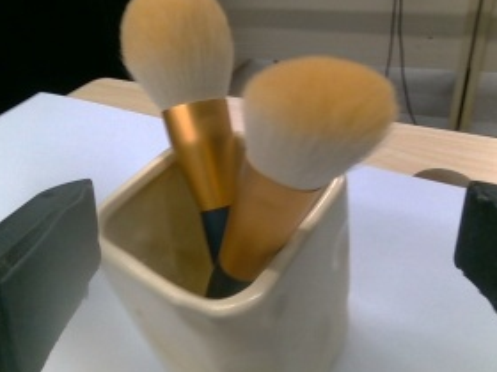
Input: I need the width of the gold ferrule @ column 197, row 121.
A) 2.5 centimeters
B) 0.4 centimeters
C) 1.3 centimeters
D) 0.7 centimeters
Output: A)
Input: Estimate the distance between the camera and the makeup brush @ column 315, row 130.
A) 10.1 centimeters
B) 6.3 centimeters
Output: A)
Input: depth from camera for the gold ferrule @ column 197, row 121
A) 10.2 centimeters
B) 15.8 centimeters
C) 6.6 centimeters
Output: B)
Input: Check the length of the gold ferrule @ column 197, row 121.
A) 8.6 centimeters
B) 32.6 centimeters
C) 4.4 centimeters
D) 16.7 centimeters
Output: C)
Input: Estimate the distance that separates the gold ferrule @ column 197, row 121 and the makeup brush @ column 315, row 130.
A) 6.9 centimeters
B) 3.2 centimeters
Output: A)
